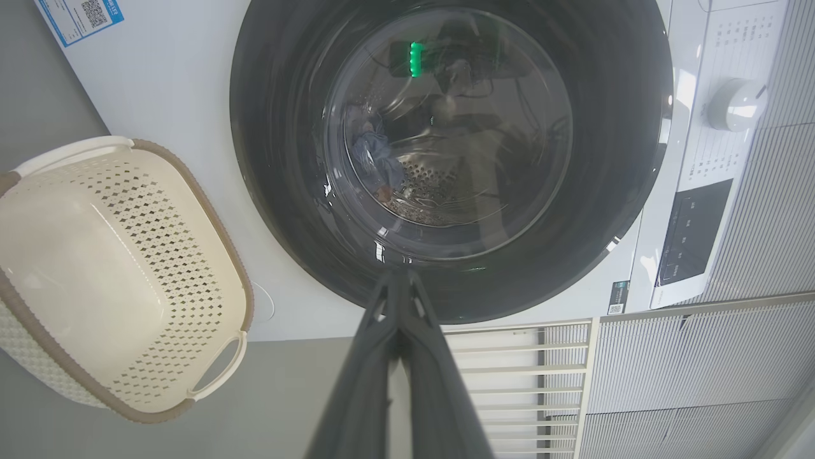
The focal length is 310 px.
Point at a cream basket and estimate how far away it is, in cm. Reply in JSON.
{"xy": [125, 291], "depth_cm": 42.4}
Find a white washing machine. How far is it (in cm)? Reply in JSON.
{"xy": [462, 141], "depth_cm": 38.8}
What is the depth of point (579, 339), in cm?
168.2
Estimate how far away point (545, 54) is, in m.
0.314
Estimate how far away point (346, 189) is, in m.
0.421
